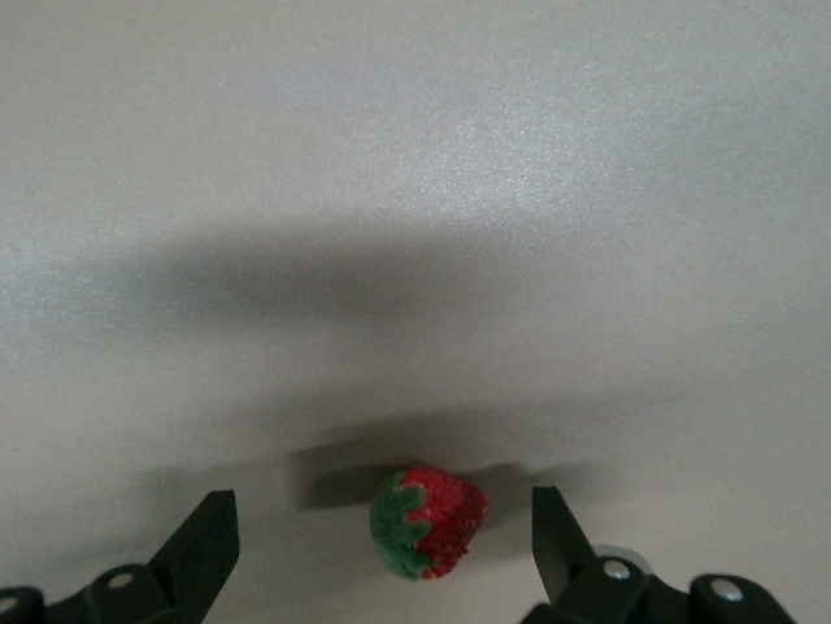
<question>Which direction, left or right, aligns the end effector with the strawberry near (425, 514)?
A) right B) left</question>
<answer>A</answer>
